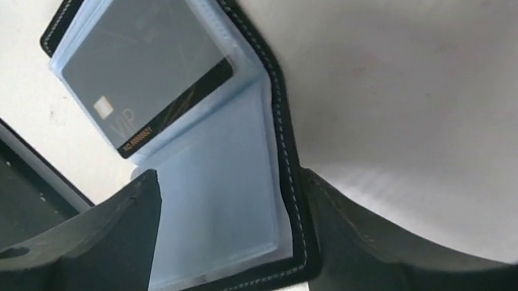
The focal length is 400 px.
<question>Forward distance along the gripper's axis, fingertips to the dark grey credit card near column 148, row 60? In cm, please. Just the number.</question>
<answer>4.4</answer>
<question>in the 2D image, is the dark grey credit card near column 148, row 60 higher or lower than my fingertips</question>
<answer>higher</answer>
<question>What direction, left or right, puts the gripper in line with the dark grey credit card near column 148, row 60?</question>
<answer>left</answer>
